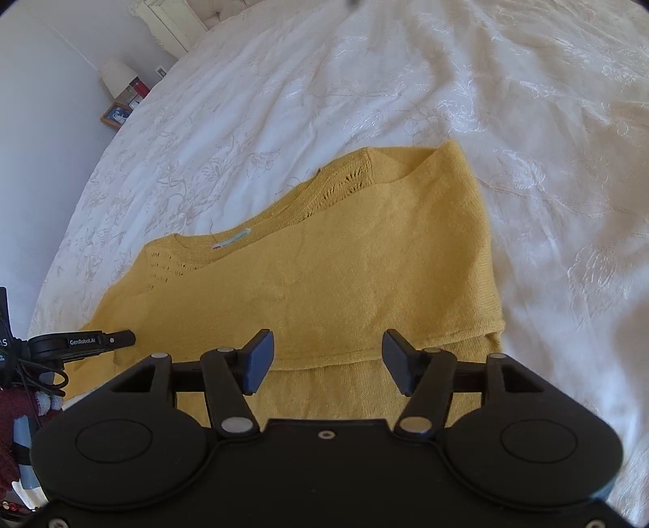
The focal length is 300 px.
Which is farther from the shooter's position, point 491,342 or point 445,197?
point 445,197

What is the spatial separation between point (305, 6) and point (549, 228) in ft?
2.839

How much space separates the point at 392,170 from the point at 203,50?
42.60 inches

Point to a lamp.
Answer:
(117, 77)

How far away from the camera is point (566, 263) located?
0.498 feet

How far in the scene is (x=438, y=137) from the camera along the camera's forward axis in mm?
237

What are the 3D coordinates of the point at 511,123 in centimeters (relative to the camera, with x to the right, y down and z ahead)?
(16.4, -12.7, 21.2)

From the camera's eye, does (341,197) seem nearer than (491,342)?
No

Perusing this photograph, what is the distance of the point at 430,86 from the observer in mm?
277

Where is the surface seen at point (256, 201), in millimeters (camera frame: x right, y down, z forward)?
(-73, -67, 303)

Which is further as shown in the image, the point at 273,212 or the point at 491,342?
the point at 273,212

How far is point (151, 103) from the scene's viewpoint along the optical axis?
77.2 cm

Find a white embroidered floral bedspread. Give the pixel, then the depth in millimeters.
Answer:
(365, 102), 301 millimeters

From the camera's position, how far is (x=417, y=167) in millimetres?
223

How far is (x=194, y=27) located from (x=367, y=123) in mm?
1520

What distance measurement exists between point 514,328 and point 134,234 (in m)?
0.496

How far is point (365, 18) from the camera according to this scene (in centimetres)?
45.3

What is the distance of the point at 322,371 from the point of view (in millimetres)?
194

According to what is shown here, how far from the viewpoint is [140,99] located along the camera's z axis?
48.46 inches
